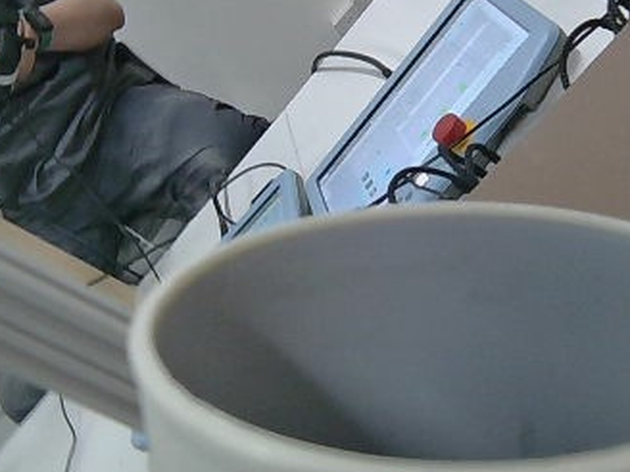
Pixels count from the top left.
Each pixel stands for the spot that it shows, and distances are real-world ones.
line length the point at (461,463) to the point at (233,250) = 5.7 cm
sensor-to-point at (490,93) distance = 75.3 cm
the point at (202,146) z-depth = 141.1 cm
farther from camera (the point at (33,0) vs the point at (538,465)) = the point at (33,0)
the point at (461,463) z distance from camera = 15.8 cm
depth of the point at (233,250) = 14.0 cm
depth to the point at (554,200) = 48.6 cm
